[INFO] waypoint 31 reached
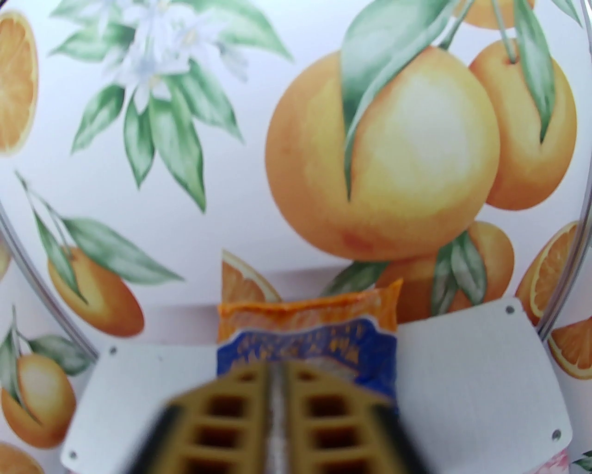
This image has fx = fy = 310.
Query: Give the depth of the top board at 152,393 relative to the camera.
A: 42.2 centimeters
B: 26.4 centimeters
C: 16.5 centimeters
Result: B
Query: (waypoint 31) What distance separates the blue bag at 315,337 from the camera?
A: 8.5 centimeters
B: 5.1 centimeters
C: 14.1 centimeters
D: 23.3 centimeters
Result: D
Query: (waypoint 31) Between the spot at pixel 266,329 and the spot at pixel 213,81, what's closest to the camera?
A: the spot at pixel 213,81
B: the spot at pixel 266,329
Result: B
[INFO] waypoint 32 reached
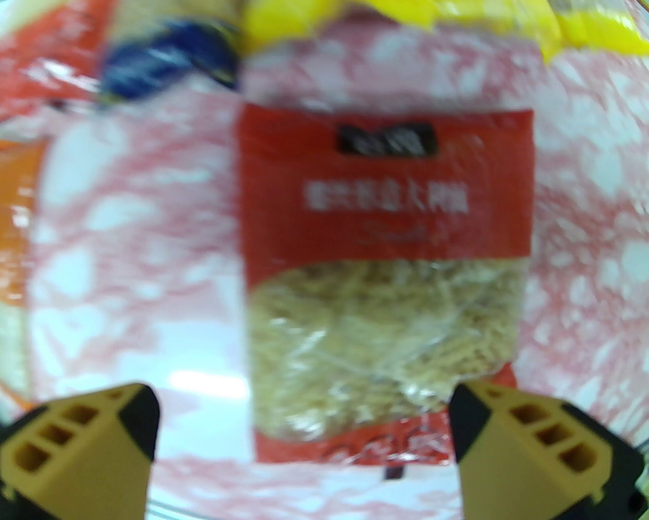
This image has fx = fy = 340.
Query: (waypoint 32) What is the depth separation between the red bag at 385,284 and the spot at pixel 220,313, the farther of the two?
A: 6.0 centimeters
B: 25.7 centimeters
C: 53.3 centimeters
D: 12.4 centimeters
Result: A
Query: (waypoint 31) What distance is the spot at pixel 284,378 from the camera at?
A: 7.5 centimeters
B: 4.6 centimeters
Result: A
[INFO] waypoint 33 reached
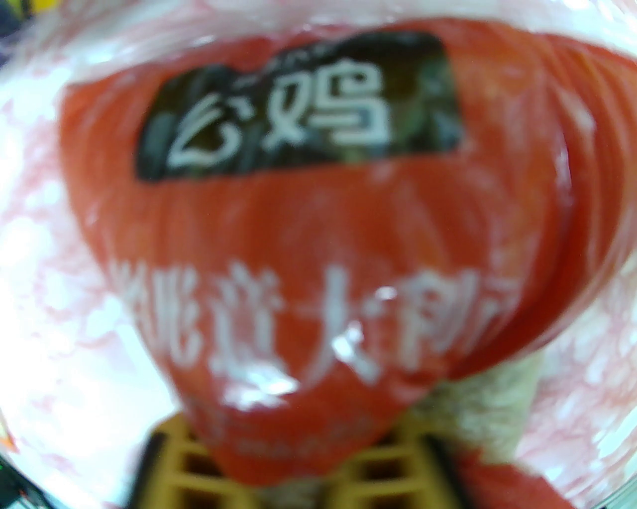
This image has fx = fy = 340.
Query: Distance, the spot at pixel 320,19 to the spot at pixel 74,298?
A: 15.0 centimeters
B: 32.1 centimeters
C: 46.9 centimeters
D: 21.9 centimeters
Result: A
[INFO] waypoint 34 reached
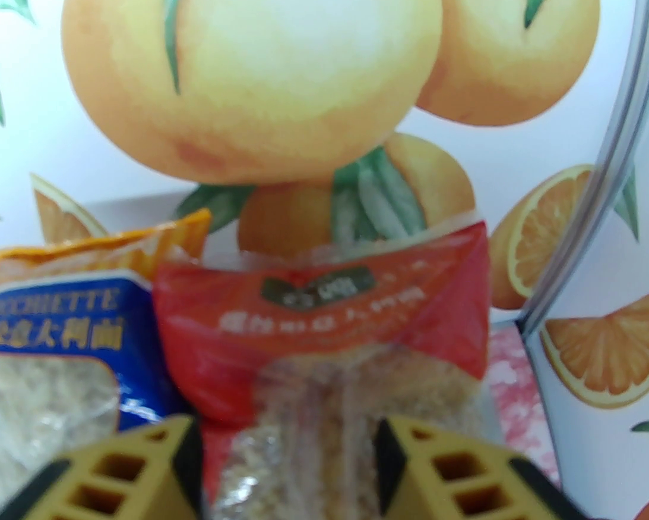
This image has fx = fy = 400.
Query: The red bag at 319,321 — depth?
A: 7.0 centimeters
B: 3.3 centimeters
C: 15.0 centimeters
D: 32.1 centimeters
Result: C
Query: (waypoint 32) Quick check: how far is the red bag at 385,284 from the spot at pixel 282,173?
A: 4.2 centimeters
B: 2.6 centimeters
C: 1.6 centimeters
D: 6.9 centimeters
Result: D
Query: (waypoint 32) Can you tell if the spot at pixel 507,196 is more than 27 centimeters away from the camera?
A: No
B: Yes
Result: A
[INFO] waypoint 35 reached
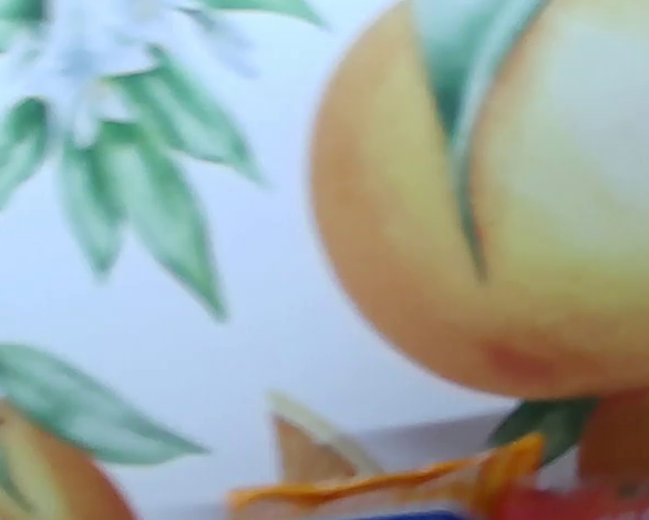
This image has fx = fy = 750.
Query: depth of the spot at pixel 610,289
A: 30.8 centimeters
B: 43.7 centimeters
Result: B
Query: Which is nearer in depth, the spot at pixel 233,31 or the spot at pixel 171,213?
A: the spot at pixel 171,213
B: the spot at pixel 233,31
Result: B
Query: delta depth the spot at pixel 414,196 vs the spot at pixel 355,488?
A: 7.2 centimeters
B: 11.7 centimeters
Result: A
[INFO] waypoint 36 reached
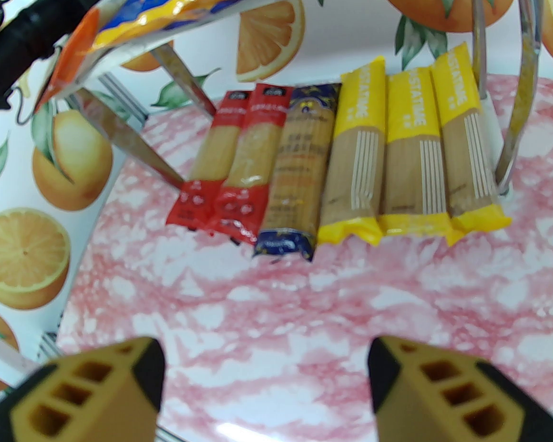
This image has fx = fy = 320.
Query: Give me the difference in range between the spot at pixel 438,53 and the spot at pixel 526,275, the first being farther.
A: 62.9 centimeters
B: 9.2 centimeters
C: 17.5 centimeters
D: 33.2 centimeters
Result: C
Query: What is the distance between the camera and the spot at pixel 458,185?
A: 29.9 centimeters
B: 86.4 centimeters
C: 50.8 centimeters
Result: A
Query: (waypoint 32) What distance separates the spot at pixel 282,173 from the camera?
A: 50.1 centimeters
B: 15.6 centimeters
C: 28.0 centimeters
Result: B
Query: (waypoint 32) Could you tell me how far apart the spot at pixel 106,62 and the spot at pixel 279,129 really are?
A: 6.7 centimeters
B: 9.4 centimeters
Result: B
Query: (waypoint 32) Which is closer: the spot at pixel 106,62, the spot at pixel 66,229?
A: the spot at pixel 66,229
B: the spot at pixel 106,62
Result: B
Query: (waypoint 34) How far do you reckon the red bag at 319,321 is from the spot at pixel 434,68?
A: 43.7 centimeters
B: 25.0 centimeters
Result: B
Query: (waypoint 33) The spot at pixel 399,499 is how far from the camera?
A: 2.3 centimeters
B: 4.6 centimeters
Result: B
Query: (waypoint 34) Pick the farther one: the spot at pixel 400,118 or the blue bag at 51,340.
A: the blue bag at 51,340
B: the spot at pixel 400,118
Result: B
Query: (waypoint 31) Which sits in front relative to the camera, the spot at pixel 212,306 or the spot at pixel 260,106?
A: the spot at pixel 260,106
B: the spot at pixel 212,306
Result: A
